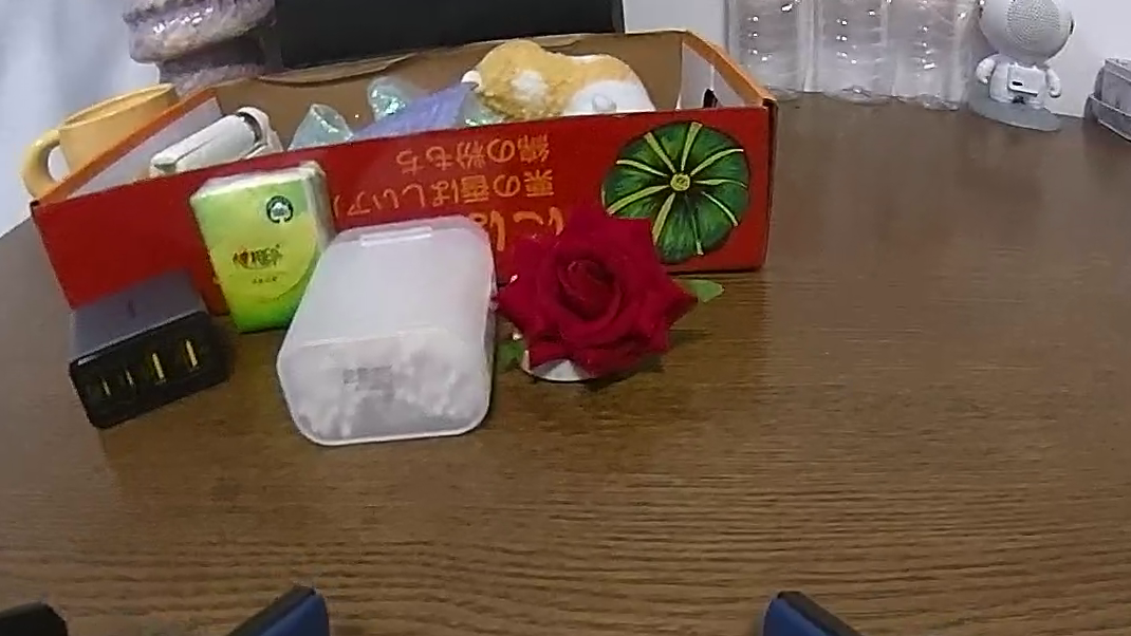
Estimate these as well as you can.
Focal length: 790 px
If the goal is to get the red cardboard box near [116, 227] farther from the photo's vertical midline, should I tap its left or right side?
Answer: right
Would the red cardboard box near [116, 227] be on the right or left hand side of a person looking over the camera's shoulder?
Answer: left
